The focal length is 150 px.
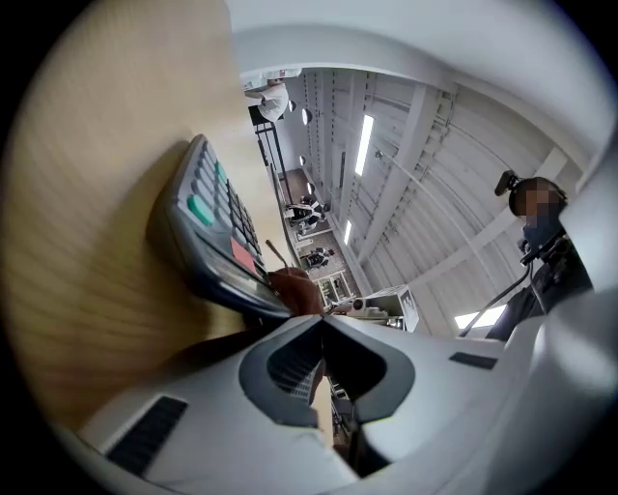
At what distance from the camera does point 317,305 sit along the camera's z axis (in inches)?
6.09

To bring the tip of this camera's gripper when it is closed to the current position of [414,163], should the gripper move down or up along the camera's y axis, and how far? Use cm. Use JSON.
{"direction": "up", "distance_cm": 138.3}

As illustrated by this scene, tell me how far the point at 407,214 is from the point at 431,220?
0.595 meters

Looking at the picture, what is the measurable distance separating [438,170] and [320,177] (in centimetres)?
366.7

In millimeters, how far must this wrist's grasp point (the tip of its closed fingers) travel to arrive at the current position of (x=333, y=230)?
4700

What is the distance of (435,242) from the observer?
2.217 meters

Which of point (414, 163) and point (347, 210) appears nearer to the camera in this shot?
point (414, 163)

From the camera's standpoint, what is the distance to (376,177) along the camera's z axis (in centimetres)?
311.6

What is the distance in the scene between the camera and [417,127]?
4.774 feet

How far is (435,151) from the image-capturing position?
1622 millimetres

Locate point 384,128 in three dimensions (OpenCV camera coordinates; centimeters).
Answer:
(130.2, -229.2, 231.8)

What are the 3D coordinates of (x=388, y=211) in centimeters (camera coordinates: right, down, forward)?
(153.0, -69.9, 301.2)

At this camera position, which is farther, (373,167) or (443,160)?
(373,167)

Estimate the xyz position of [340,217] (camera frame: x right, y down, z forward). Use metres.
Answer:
(0.707, -0.870, 4.824)

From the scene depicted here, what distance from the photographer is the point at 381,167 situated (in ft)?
9.269

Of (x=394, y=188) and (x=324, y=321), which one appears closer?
(x=324, y=321)

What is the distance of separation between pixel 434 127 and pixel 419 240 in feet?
6.638

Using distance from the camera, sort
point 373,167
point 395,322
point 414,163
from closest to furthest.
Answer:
point 395,322 → point 414,163 → point 373,167

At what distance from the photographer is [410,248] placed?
288.3 cm

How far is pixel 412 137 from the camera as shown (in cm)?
159.8

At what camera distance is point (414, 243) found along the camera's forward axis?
2724 mm

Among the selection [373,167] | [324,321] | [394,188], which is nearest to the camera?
[324,321]

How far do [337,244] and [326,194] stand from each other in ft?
5.663

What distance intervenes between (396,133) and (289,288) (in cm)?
321.2

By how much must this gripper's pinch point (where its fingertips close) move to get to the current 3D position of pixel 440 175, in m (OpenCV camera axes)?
(1.825, -1.073, 1.596)

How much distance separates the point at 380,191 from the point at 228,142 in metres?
3.489
